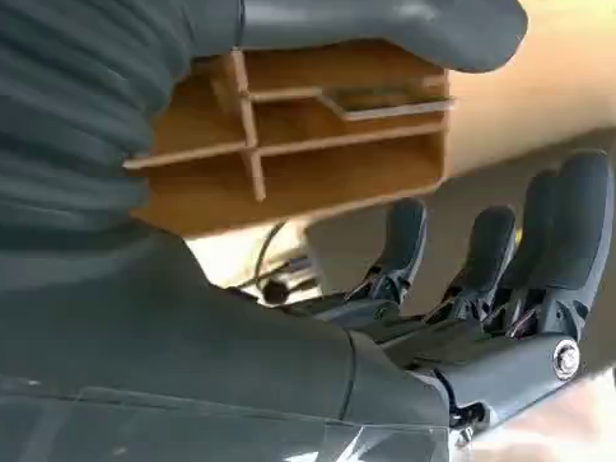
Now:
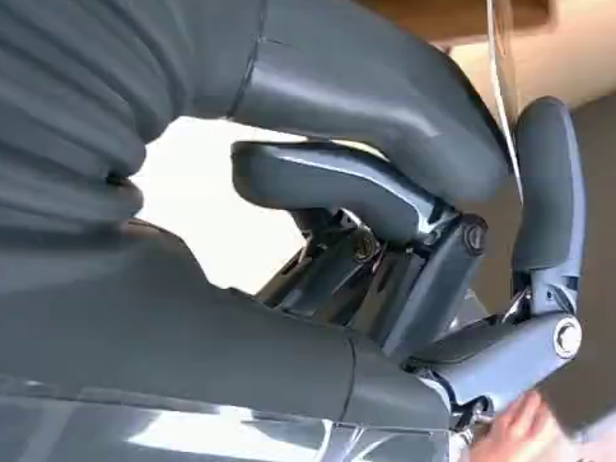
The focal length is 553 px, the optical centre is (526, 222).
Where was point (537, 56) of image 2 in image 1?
hidden
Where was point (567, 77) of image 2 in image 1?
[452, 155]
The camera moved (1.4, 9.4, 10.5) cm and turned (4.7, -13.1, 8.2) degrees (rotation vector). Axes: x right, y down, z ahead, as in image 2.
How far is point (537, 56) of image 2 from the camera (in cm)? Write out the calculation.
Match in image 1: hidden, so can't triangulate
Estimated depth ~ 39.9 cm
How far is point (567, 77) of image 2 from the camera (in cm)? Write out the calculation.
Match in image 1: (452, 155)
Lens distortion: small
With the camera's turn undone = (452, 155) rotated by (-4.7, 13.1, -8.2) degrees = (573, 203)
Disparity in y = 203 - 77 = 126 px
Pixels from centre = 203 - 222 = -19 px
Depth = (focal length * move down - pixels from centre * move ahead) / disparity = (553 * 9.4 - (-19) * 10.5) / 126 = (5198.2 - (-199.5)) / 126 = 5397.7 / 126 = 42.8 cm
